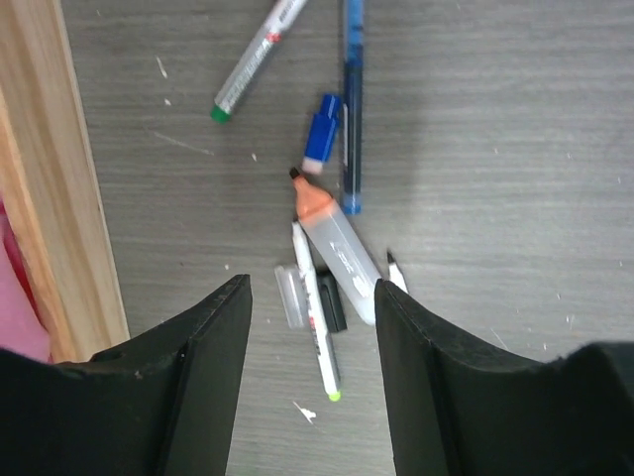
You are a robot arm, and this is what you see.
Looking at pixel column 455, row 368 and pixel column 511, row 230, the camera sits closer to pixel column 455, row 368.
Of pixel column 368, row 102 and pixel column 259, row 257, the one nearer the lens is pixel column 368, row 102.
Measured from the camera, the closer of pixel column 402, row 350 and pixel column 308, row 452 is pixel column 402, row 350.
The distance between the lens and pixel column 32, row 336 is 20.1 centimeters.
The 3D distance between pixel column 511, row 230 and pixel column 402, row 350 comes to 14.4 centimeters.
